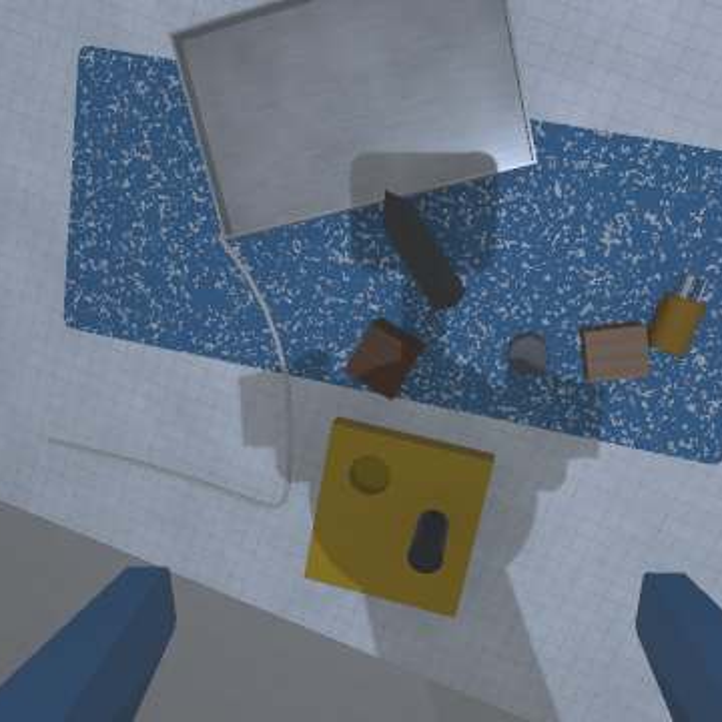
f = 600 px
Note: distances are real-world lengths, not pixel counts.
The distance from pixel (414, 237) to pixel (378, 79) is 0.181 m.
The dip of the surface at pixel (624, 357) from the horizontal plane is 0 deg.
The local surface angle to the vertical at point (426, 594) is 90 deg.
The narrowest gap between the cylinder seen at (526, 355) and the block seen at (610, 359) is 0.028 m.
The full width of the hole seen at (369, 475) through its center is 0.037 m.
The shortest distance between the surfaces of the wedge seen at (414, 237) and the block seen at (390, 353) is 0.027 m.
